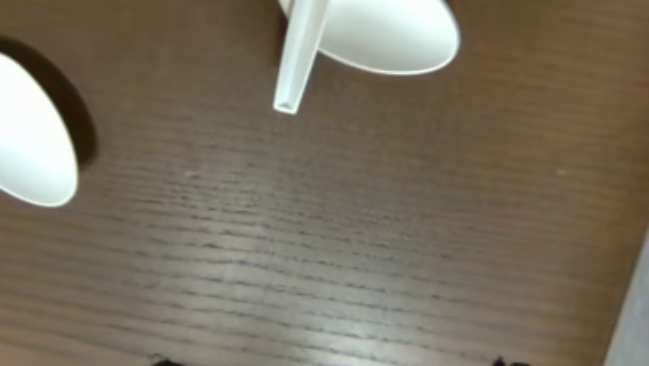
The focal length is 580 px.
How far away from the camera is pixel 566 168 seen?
0.215 m

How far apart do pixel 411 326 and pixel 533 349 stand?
0.053 m

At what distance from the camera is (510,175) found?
0.215 meters

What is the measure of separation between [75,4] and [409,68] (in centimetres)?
11.5

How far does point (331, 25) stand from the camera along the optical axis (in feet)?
0.625

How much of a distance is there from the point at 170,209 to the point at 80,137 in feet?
0.135

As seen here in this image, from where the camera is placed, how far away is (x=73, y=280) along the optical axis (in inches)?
8.75

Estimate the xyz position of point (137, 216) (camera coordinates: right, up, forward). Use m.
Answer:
(-0.070, -0.013, 0.216)

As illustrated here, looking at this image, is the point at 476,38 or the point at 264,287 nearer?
the point at 476,38

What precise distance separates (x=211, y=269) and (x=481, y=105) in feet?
0.391

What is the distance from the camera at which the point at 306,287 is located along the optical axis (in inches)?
8.86

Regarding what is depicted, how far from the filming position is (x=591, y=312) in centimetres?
23.1

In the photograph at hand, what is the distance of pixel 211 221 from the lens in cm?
21.7

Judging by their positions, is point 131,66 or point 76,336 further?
point 76,336

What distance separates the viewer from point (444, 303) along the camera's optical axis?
22.8 centimetres

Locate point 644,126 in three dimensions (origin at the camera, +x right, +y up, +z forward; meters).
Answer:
(0.120, 0.021, 0.212)

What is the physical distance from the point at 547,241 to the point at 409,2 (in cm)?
10.7

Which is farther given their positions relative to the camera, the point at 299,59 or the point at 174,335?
the point at 174,335

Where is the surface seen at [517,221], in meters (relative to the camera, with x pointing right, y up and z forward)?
(0.074, -0.015, 0.220)

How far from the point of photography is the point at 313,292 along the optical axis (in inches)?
8.88

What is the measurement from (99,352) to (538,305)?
0.177m
